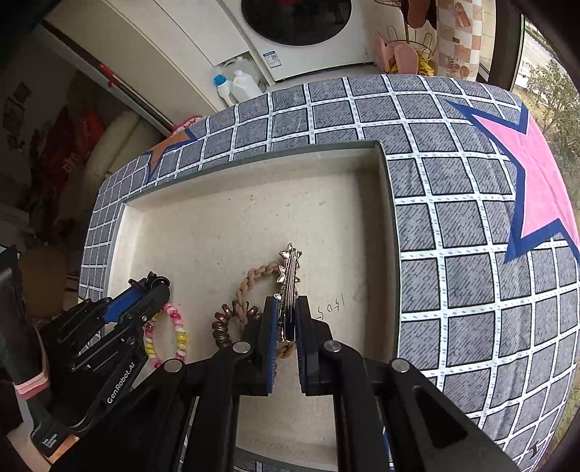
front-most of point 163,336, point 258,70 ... Point 163,336.
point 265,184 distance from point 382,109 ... 5.2 inches.
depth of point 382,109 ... 6.4 inches.
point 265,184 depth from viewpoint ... 7.2 inches.
